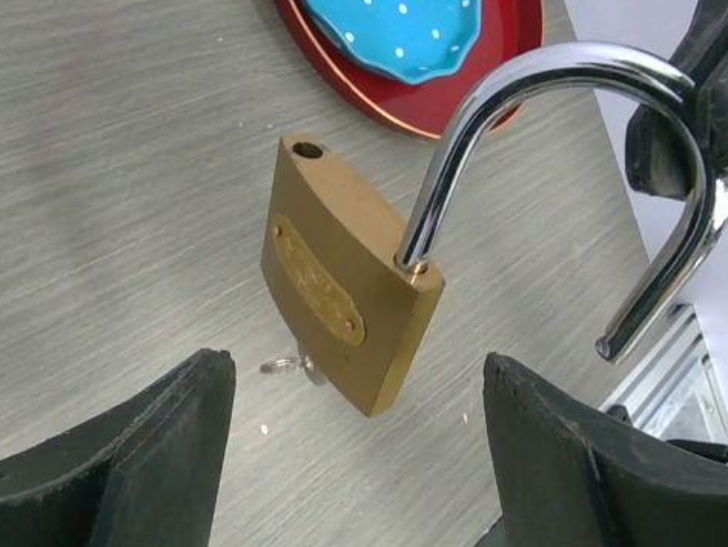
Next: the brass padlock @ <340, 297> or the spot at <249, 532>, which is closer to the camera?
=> The brass padlock @ <340, 297>
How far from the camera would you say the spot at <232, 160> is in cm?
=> 40.4 cm
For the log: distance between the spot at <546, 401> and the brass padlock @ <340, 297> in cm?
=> 7.2 cm
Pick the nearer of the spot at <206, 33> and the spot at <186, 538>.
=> The spot at <186, 538>
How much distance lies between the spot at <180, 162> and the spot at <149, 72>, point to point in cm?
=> 5.7 cm
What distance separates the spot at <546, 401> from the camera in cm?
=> 10.6 cm
